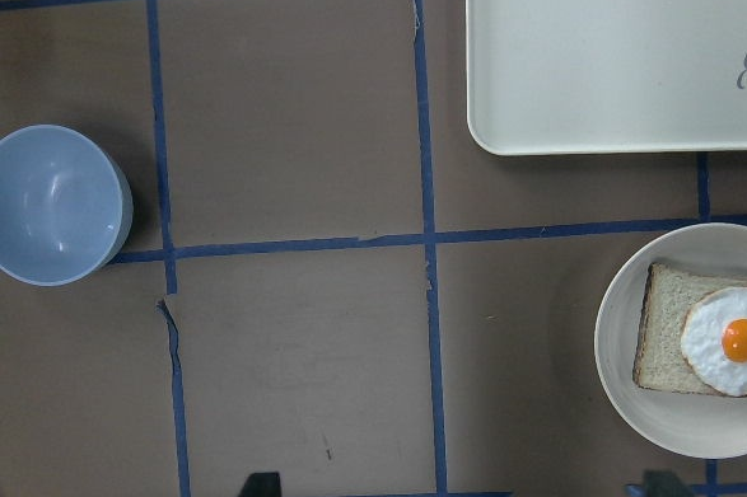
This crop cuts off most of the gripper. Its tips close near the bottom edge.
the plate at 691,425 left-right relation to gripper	Right
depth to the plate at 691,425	51 centimetres
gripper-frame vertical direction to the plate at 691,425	Down
